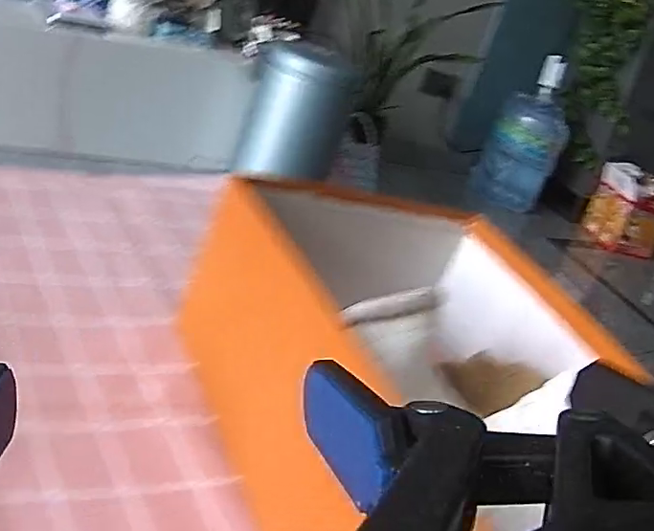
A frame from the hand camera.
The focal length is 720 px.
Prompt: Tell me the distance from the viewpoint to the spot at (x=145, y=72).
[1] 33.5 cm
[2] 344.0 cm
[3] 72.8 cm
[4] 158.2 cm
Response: 4

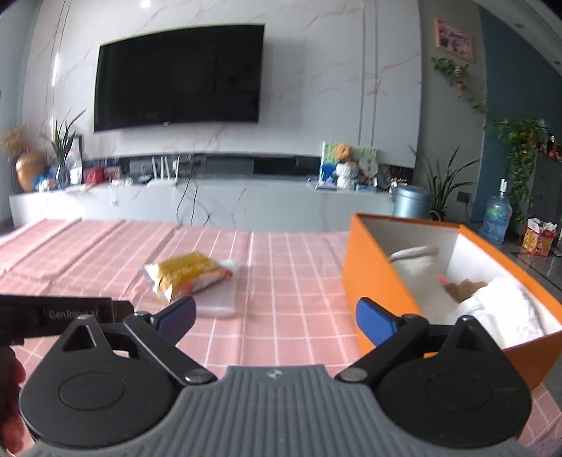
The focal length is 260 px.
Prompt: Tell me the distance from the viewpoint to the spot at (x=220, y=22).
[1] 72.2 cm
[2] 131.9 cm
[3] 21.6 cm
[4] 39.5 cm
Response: 2

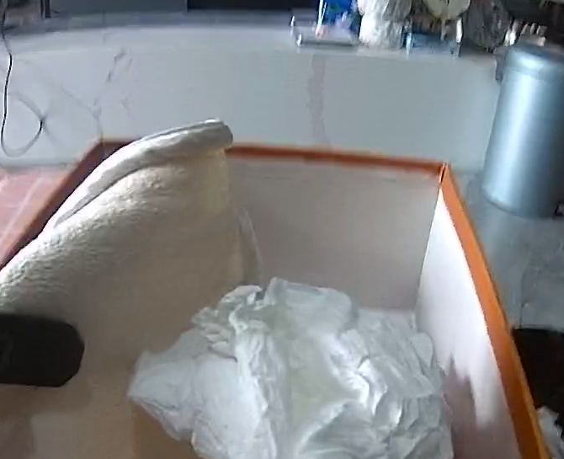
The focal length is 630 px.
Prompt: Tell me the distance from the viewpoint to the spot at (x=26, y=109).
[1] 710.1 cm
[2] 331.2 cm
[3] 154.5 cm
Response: 3

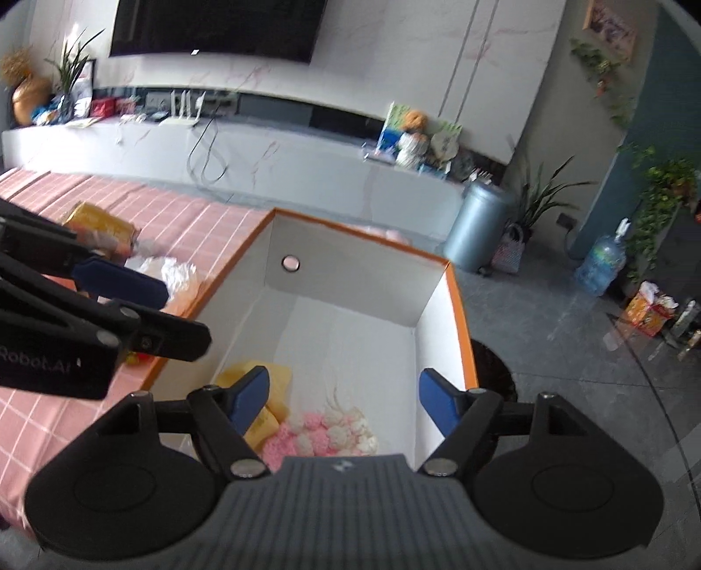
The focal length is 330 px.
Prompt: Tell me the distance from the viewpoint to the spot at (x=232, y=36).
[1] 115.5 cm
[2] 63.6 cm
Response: 1

